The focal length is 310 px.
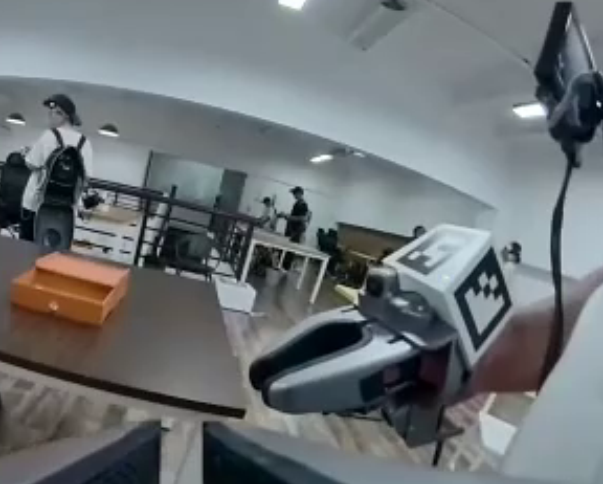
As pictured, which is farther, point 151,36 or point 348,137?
point 348,137

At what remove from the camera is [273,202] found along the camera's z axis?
552.6 cm

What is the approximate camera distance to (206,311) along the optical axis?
38.82 inches

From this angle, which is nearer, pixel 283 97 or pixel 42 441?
pixel 42 441

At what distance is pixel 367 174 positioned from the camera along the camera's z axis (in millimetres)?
6109

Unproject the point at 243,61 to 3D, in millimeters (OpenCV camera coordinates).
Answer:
(-556, -2159, 3559)

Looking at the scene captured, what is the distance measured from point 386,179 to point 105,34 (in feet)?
16.881

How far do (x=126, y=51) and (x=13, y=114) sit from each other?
2.159 m

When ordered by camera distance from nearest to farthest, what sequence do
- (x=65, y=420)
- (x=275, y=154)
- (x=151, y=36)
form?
(x=65, y=420), (x=151, y=36), (x=275, y=154)

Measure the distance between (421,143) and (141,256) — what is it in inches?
159.17

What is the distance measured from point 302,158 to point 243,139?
1060 millimetres

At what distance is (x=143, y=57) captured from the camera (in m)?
3.142

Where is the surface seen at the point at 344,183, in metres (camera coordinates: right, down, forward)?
(0.783, -1.045, 5.971)

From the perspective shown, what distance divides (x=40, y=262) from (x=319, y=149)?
209.74 inches

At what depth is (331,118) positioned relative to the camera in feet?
13.387

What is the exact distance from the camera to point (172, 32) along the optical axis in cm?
317.9

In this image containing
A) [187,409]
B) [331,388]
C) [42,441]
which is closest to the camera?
[331,388]

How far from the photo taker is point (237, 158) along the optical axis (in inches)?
205.23

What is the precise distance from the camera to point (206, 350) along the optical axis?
2.375 ft

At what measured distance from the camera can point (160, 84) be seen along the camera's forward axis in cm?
328.2

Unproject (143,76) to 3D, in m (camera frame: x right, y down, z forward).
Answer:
(-1.692, -2.012, 3.192)

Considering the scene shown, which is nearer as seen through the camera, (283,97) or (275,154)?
(283,97)

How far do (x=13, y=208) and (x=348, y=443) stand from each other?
3.834m
